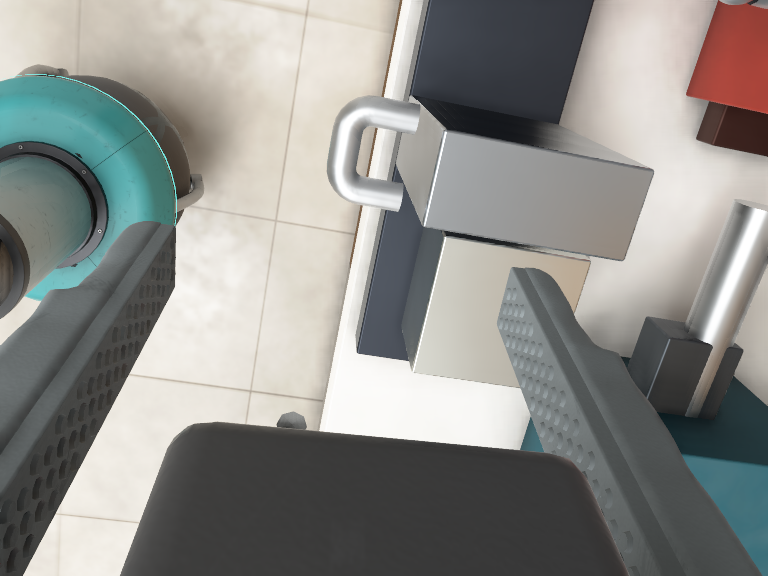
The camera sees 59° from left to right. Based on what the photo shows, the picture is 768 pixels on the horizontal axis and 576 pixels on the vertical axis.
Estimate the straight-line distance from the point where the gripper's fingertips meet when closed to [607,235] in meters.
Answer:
0.222

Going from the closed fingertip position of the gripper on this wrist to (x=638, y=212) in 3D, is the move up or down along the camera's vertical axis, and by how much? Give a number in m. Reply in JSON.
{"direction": "up", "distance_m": 0.036}

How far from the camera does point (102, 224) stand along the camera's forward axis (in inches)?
40.14

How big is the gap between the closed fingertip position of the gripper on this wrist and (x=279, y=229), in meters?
1.316

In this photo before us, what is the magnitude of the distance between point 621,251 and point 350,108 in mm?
159

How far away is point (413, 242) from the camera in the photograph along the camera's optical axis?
51.0 cm

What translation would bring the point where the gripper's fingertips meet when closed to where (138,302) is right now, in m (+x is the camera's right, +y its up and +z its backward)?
(-0.038, -0.006, 0.034)

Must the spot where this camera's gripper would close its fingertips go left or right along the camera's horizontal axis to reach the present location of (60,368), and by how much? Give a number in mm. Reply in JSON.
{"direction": "left", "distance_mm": 40}

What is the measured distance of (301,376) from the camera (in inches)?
62.81

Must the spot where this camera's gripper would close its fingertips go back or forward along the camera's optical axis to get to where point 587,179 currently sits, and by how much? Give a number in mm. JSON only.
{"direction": "forward", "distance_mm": 170}

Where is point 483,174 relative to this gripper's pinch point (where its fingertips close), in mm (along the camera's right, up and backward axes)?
(59, 53, -166)

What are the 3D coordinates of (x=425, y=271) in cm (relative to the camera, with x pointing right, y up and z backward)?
(2.9, 1.1, -47.0)

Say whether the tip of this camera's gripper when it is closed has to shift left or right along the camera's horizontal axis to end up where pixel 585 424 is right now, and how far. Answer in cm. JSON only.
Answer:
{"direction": "right", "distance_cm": 4.4}

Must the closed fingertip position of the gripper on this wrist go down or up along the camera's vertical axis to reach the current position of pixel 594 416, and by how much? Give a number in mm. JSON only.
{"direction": "down", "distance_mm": 25}

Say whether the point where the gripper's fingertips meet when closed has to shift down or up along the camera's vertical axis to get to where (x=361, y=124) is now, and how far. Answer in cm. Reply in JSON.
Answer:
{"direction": "up", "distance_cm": 8.2}

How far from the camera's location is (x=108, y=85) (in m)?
1.142

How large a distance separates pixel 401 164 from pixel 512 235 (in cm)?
13.2

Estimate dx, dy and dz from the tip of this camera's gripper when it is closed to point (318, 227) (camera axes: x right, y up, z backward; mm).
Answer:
(-131, 127, -1297)

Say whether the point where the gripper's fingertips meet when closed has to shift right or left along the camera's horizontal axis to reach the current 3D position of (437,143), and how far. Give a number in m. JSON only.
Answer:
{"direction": "right", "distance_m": 0.036}

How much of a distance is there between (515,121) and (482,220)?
12.4cm
